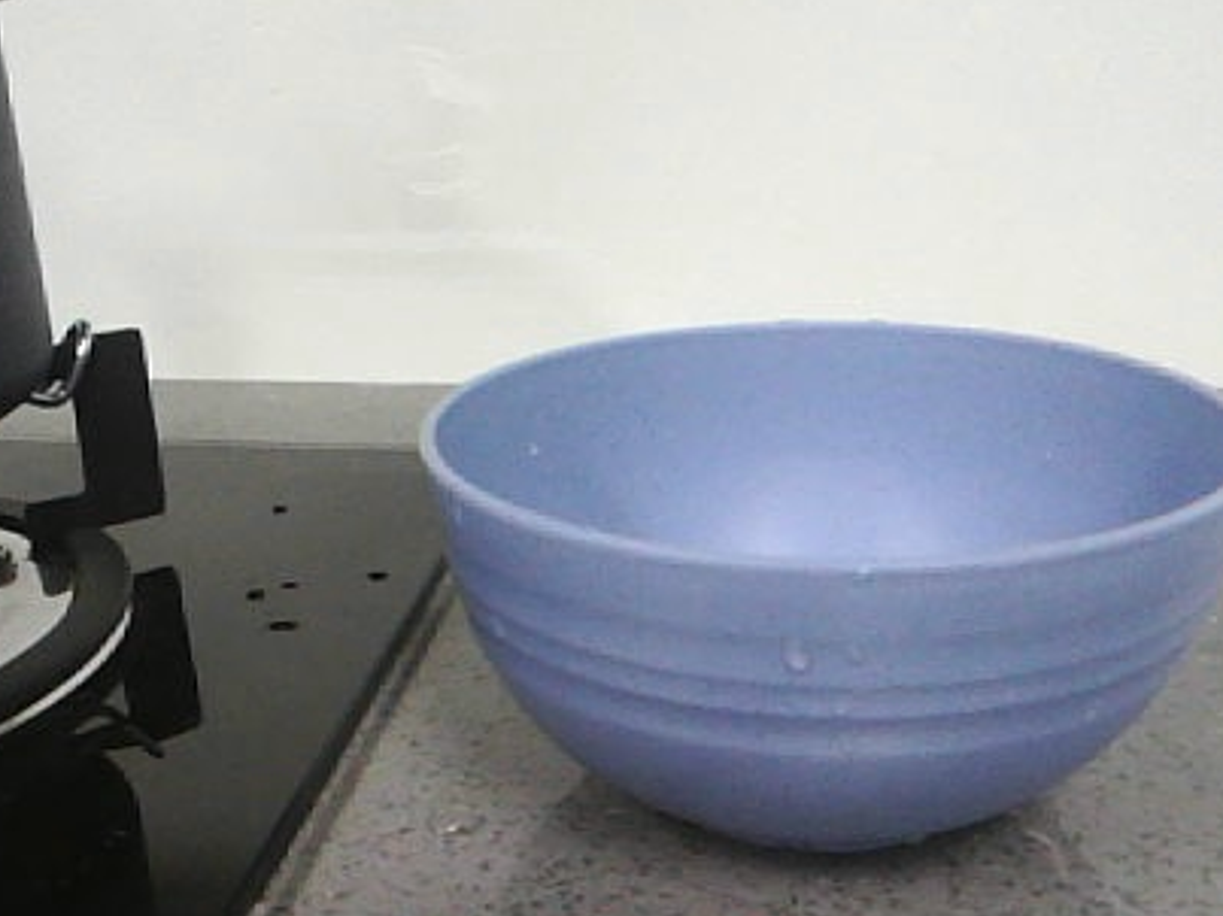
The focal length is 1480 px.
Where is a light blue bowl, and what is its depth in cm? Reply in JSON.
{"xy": [833, 586], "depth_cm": 20.9}
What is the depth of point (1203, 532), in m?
0.222
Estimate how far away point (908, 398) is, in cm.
33.9
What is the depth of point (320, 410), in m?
0.545
